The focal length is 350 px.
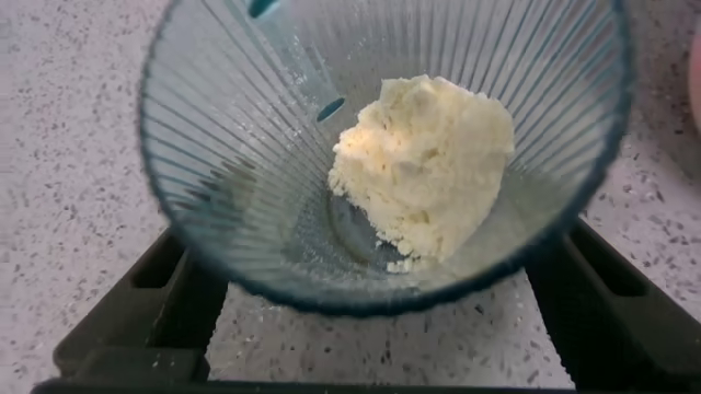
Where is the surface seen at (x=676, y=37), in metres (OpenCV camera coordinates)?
(0.147, -0.070, 0.155)

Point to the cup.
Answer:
[219,164]

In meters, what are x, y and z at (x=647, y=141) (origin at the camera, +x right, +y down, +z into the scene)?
(0.128, -0.023, 0.147)

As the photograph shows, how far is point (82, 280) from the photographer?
0.185 meters

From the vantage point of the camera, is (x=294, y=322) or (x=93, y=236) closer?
(x=294, y=322)

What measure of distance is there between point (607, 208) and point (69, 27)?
33.1 cm

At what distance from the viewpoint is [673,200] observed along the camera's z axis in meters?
0.140

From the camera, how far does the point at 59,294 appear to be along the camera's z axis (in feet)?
0.608

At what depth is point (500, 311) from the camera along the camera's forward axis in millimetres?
142

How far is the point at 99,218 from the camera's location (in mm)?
193

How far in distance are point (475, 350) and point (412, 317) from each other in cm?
2.7

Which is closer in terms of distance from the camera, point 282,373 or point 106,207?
point 282,373

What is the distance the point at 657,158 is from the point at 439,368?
125 mm

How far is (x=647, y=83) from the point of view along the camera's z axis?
6.02 inches

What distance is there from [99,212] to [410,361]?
179mm

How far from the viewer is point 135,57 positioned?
21.8cm

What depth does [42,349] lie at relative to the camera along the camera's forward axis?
7.04 inches

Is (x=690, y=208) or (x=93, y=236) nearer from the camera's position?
(x=690, y=208)
